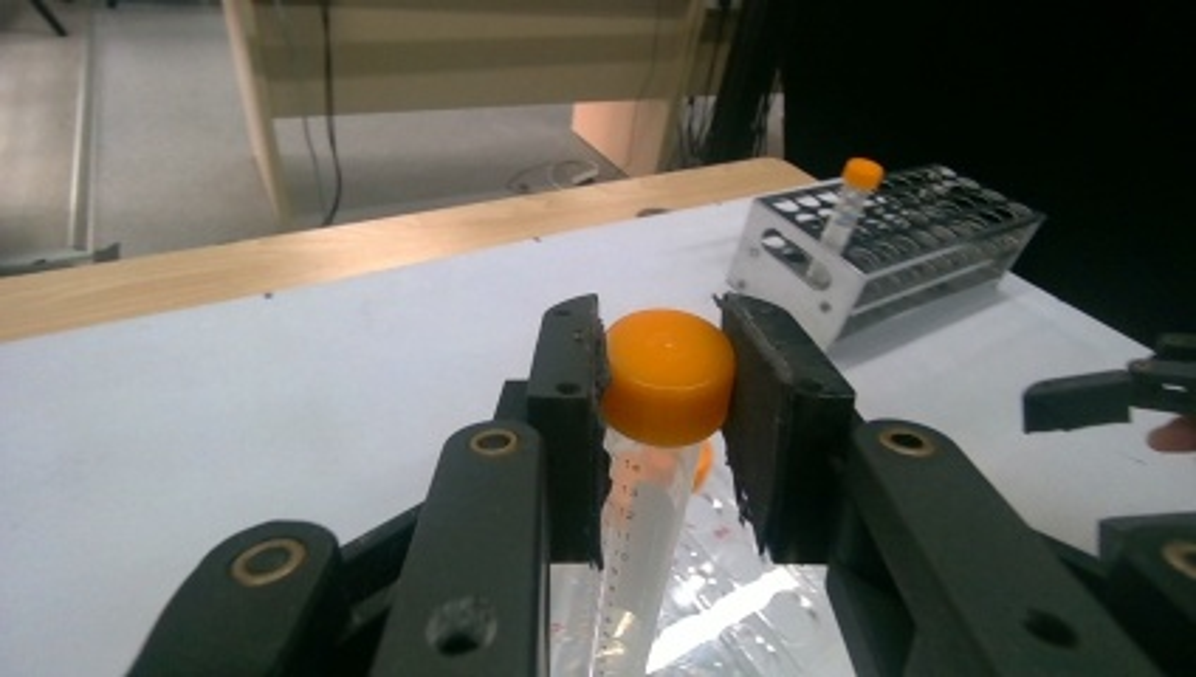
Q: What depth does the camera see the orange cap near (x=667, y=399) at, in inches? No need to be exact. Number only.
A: 4
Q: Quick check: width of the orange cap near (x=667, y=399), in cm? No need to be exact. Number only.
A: 2
